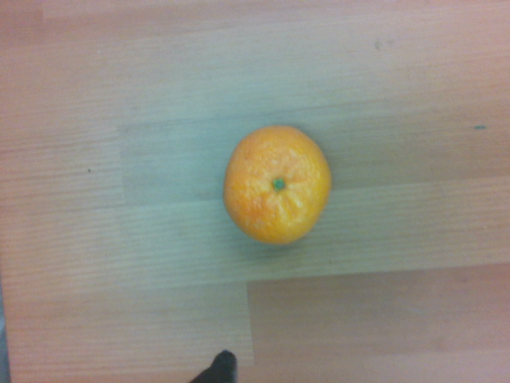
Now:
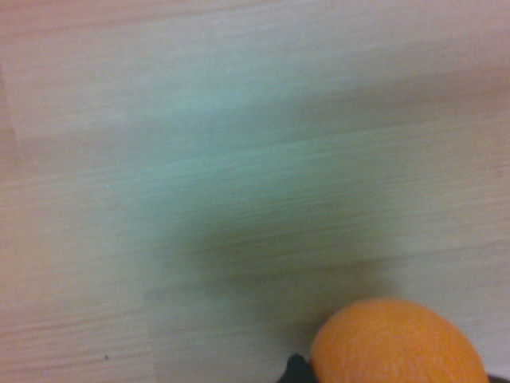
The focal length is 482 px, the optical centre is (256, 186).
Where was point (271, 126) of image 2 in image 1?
[208, 17]
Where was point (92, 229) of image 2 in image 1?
[87, 80]
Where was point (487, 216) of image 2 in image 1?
[344, 85]
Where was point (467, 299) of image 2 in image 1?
[331, 140]
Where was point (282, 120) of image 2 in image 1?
[216, 14]
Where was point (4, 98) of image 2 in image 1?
out of view
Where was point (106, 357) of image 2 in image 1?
[89, 171]
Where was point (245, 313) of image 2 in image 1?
[186, 144]
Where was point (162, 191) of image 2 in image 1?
[135, 57]
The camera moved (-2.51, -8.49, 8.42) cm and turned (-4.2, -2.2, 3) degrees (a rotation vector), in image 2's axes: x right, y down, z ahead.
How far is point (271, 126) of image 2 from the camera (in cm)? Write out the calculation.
Same point in image 1: (208, 17)
Lens distortion: small
Corrected for the turn = (208, 17) rotated by (4.2, 2.2, -3) degrees = (216, -21)
Parallax in y = -21 − 126 = -147 px
Pixels from centre = -21 − 186 = -207 px
Depth = (focal length × move down − pixels from centre × move ahead) / parallax = (482 × (-8.49) − (-207) × 8.42) / (-147) = (-4092.18 − (-1742.94)) / (-147) = -2349.24 / (-147) = 16.0 cm
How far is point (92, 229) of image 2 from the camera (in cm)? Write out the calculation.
Same point in image 1: (87, 80)
Lens distortion: small
Corrected for the turn = (87, 80) rotated by (4.2, 2.2, -3) degrees = (98, 53)
Parallax in y = 53 − 229 = -176 px
Pixels from centre = 53 − 186 = -133 px
Depth = (focal length × move down − pixels from centre × move ahead) / parallax = (482 × (-8.49) − (-133) × 8.42) / (-176) = (-4092.18 − (-1119.86)) / (-176) = -2972.32 / (-176) = 16.9 cm
